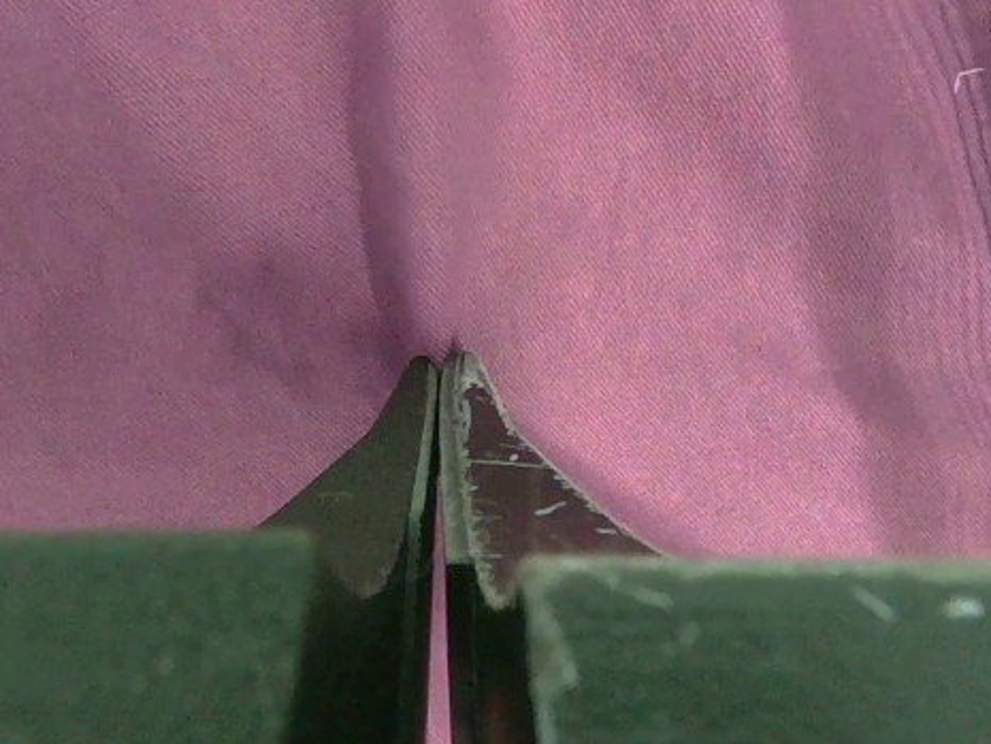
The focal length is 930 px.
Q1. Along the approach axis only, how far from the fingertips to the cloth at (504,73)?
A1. That'd be 30 millimeters.

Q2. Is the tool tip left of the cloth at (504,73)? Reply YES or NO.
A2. YES

